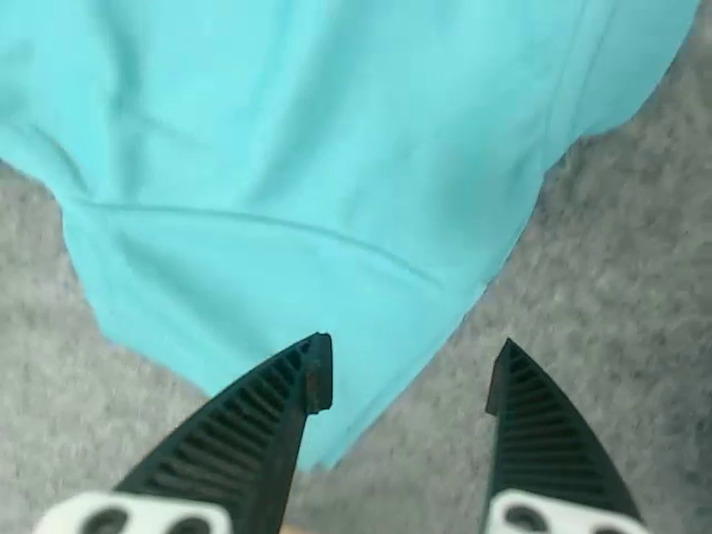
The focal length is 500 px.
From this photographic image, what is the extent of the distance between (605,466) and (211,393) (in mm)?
167

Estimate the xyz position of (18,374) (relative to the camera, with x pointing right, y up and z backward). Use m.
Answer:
(-0.144, -0.044, -0.208)

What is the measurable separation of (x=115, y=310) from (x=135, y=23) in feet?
0.347

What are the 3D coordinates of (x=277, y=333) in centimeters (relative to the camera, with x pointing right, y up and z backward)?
(-3.6, -2.7, -20.3)

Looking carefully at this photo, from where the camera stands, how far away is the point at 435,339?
20.4 cm

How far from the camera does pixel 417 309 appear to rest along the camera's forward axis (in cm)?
20.0

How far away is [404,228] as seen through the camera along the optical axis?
0.621 feet

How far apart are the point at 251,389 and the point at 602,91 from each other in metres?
0.151

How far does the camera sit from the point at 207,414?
0.097 m

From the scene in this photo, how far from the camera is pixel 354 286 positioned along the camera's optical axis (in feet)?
0.644

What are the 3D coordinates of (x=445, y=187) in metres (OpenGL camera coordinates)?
(0.029, 0.029, -0.184)

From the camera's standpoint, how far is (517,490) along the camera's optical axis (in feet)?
0.259

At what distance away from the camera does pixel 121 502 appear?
7.2cm

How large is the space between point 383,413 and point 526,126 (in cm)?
12.8

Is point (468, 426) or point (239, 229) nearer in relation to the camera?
point (239, 229)

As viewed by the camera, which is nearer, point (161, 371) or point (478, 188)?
point (478, 188)

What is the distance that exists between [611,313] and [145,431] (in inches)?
7.89

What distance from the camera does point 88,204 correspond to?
0.186 meters

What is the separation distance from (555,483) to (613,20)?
15.3 centimetres

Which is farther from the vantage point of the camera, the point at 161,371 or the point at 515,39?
the point at 161,371

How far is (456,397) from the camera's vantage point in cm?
21.2
